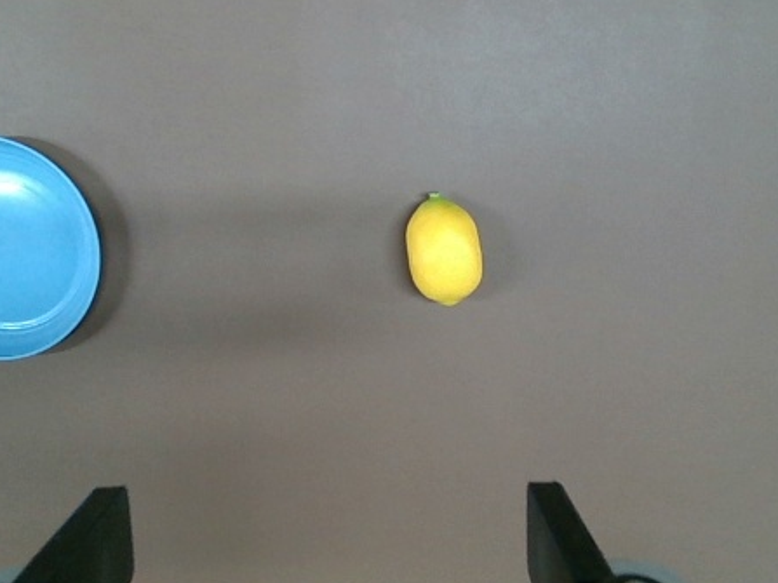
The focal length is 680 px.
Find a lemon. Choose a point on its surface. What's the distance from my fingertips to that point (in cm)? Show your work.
Where the fingertips would meet: at (330, 493), depth ≈ 16.4 cm
Lemon: at (442, 235), depth ≈ 53.7 cm
Forward = object depth - fingertip depth = 53.7 - 16.4 = 37.3 cm
Right of the fingertips ≈ 6.5 cm
Down from the fingertips ≈ -7.0 cm
Distance = √(forward² + right² + down²) = √(37.3² + 6.5² + (-7.0)²) = 38.5 cm
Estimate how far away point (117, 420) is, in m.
0.627
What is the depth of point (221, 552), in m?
0.648
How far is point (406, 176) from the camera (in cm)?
57.4
